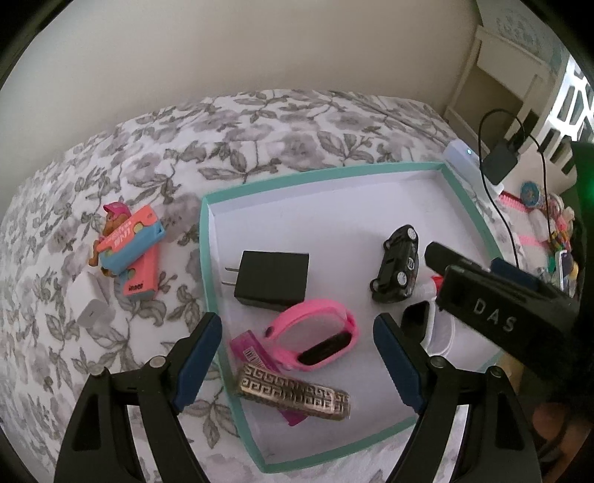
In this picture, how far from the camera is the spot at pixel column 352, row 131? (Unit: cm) 29.2 cm
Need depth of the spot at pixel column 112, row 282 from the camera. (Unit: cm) 18.0 cm
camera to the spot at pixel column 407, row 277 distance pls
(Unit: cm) 16.0 cm
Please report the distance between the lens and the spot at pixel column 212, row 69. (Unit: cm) 31.0 cm
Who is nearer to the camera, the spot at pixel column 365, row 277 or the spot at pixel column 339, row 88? the spot at pixel column 365, row 277
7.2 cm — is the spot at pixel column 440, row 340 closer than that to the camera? no
